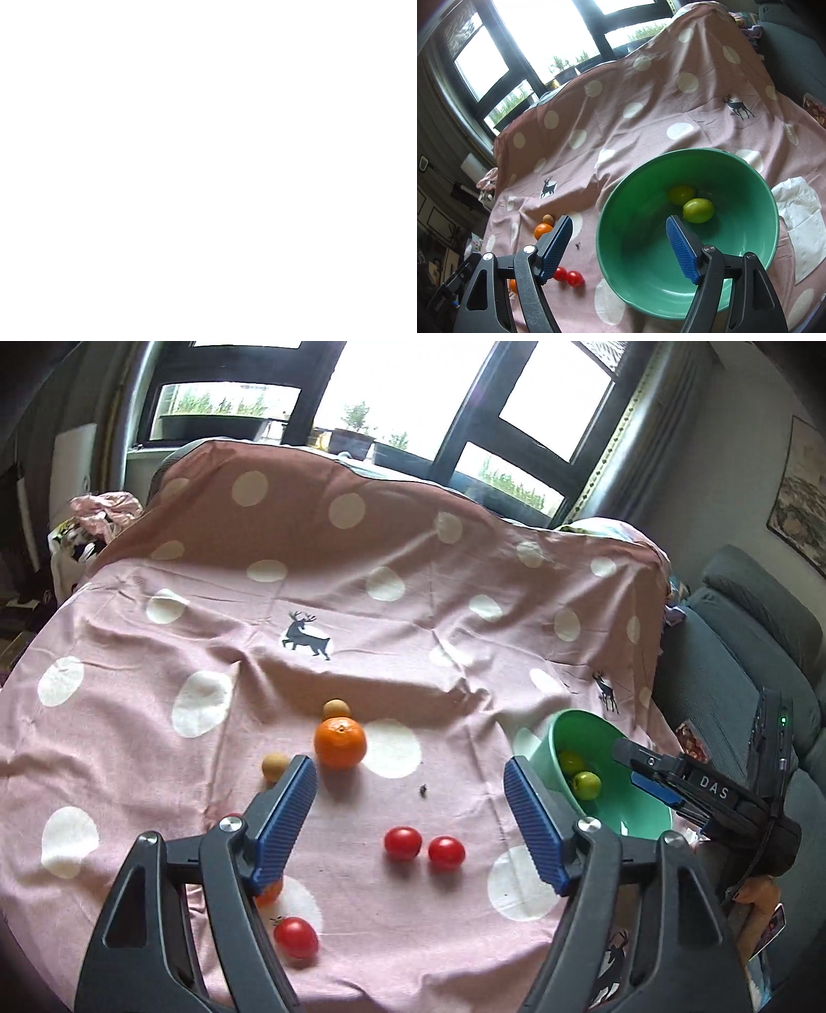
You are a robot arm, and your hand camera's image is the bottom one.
Depth of the big orange seen at <339, 742> from the viewer, in metres?
=> It's roughly 0.246 meters from the lens.
would the big orange seen at <339, 742> be more than 0.03 meters across
=> Yes.
